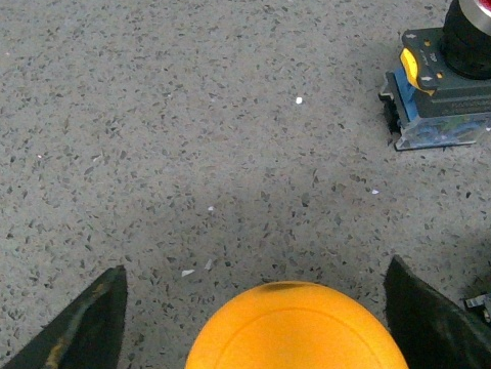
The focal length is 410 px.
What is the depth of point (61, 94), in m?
0.185
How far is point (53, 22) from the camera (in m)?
0.205
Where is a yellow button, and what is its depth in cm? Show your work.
Position in the image: (292, 357)
Opposite edges: (189, 355), (402, 355)
Span in the image = 402 - 189 = 213 px
Actual span ≈ 3.6 cm
Depth = focal length × actual span / span in the image = 410 × 3.6 / 213 = 6.9 cm
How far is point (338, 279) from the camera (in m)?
0.144
